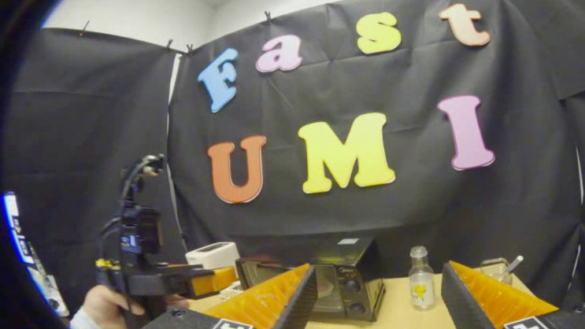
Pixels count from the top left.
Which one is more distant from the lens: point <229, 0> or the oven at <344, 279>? point <229, 0>
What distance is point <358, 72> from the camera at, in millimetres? 934mm
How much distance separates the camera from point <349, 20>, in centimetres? 98.5cm
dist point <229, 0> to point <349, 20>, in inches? 58.6in
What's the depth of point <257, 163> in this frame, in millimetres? 1094mm
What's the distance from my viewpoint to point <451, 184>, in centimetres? 73.7cm
